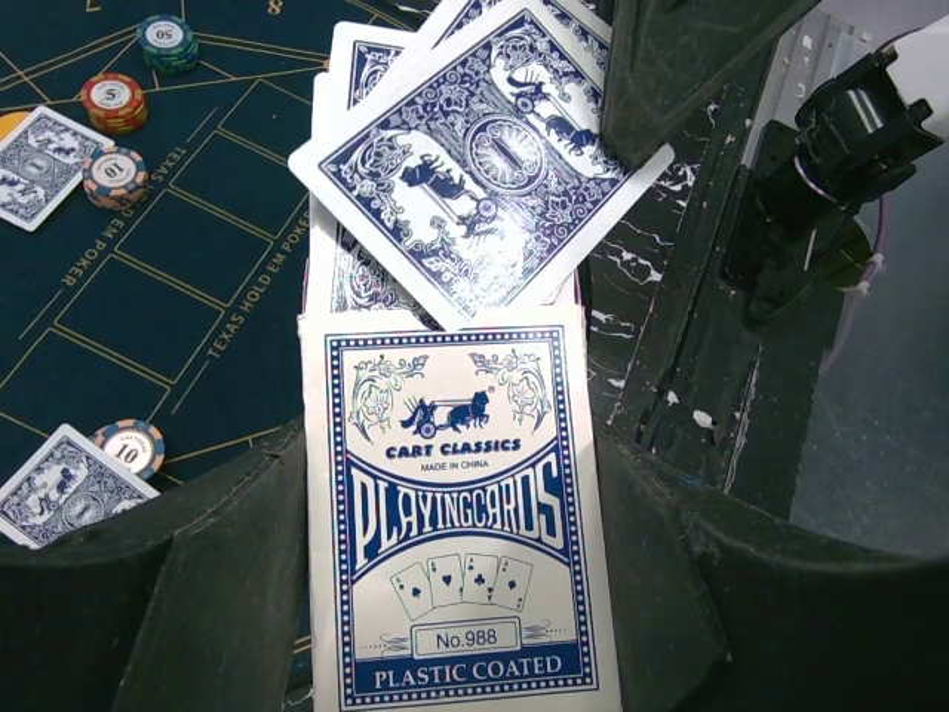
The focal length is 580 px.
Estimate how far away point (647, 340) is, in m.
0.468
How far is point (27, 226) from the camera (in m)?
0.390
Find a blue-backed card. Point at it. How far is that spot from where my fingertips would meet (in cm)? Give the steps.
Where the fingertips would meet: at (456, 431), depth ≈ 14.9 cm
Blue-backed card: at (469, 174), depth ≈ 14.1 cm
Forward = object depth - fingertip depth = 14.1 - 14.9 = -0.8 cm
Right of the fingertips ≈ 0.3 cm
Down from the fingertips ≈ -6.4 cm
Straight-line distance = √(forward² + right² + down²) = √((-0.8)² + 0.3² + (-6.4)²) = 6.5 cm
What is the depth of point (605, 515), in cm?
12.4
